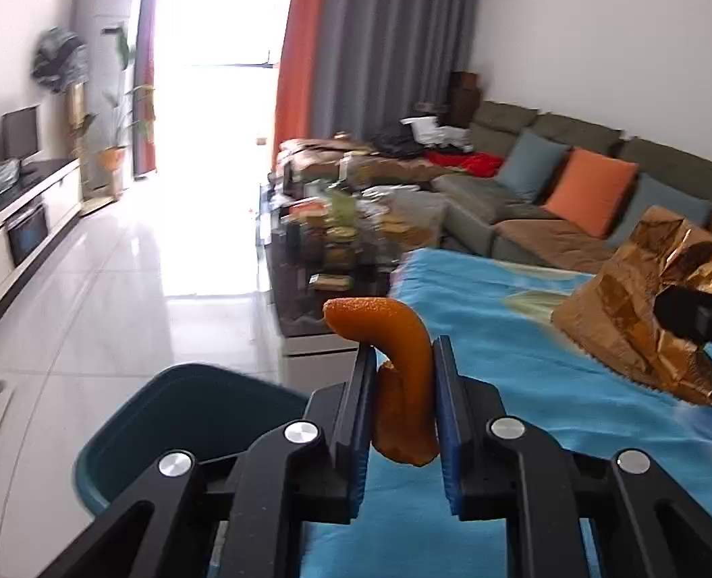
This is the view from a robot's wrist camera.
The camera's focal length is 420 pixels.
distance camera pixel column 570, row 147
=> Roughly 202 centimetres
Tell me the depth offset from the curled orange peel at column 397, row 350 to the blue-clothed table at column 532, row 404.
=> Roughly 19 centimetres
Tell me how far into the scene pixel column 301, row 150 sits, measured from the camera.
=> Roughly 270 centimetres
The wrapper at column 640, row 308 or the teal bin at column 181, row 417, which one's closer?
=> The wrapper
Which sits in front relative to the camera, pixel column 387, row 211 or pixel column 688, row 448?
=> Pixel column 688, row 448
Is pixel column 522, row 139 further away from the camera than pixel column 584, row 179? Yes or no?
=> Yes
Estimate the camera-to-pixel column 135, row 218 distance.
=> Roughly 252 centimetres
